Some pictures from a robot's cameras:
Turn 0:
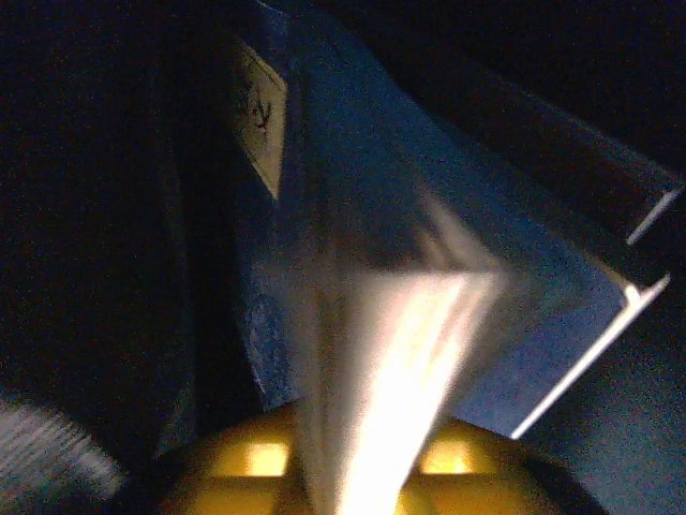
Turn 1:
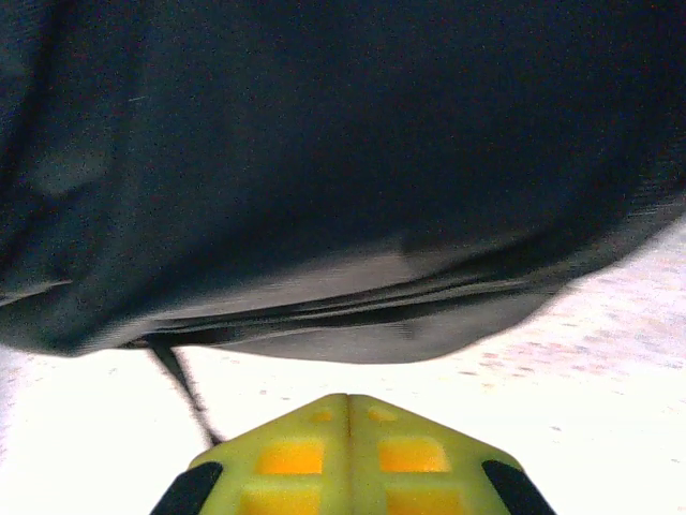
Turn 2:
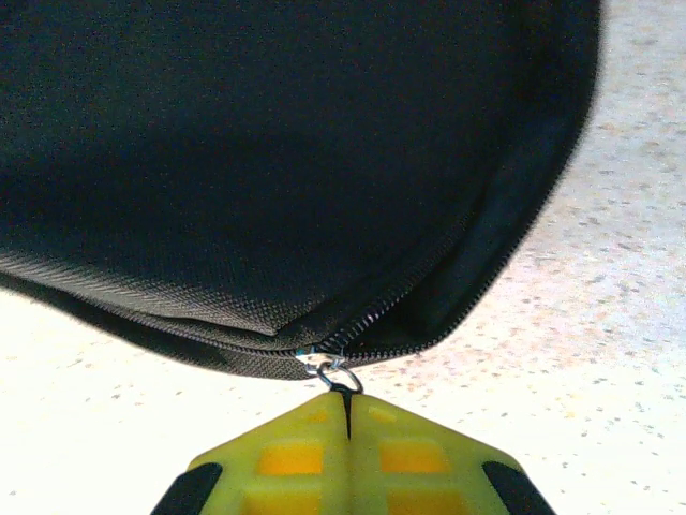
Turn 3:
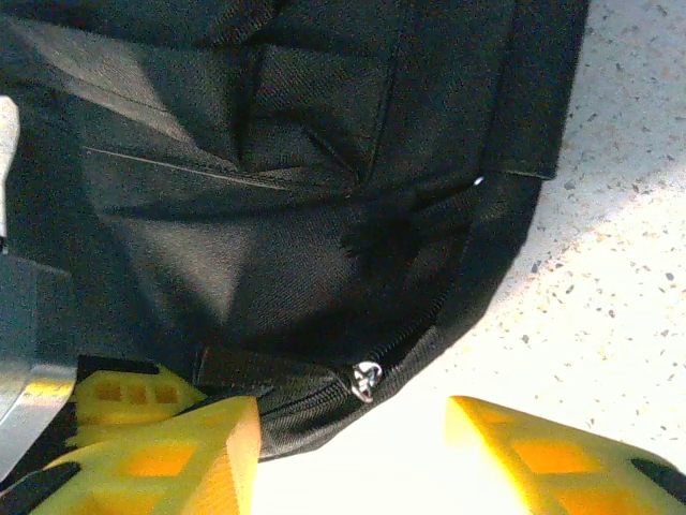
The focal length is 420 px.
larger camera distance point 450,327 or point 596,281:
point 596,281
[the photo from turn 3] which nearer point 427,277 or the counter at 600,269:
point 427,277
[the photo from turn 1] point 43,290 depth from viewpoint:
142 mm
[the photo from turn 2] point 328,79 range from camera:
194 mm
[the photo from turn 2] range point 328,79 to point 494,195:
92 mm
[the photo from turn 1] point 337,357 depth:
188 mm
